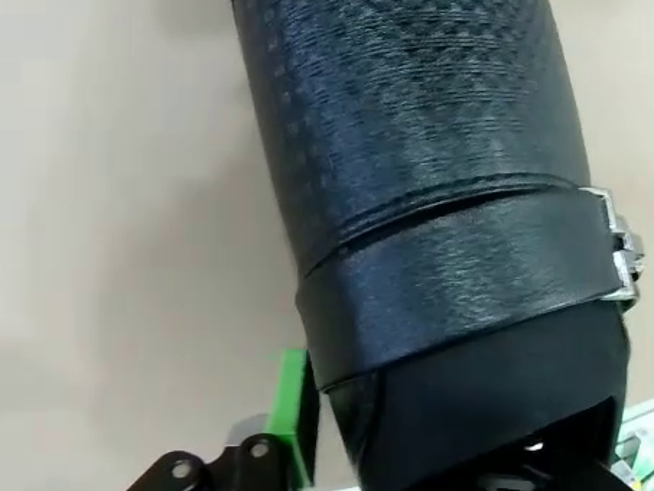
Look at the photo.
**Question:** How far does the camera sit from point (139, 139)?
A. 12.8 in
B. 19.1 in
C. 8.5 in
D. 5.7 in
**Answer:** D

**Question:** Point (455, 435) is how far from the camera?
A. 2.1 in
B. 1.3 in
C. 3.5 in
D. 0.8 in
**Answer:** C

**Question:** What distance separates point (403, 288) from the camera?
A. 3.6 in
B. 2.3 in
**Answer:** A

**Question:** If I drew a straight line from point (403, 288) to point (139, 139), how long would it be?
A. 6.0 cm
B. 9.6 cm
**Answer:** B

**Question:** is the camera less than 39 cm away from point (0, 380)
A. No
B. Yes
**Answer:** B

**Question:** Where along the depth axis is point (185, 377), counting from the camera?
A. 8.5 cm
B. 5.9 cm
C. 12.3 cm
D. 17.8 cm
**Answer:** D

